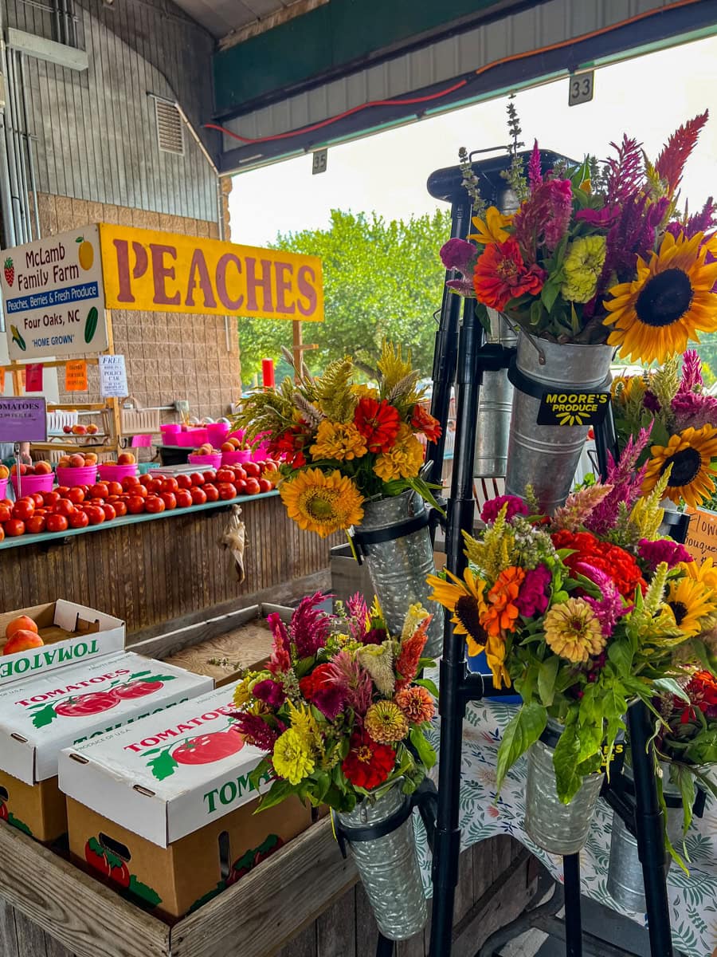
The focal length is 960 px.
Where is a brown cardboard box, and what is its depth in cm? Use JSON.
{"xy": [186, 855], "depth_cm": 160.7}
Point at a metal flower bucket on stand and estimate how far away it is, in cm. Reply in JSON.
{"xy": [558, 439], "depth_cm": 156.2}
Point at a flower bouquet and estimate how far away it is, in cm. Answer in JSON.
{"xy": [349, 737], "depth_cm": 149.2}
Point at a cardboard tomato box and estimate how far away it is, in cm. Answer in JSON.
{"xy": [172, 805], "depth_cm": 155.1}
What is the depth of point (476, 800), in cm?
180.9
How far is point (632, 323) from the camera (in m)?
1.42
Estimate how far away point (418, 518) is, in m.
1.71
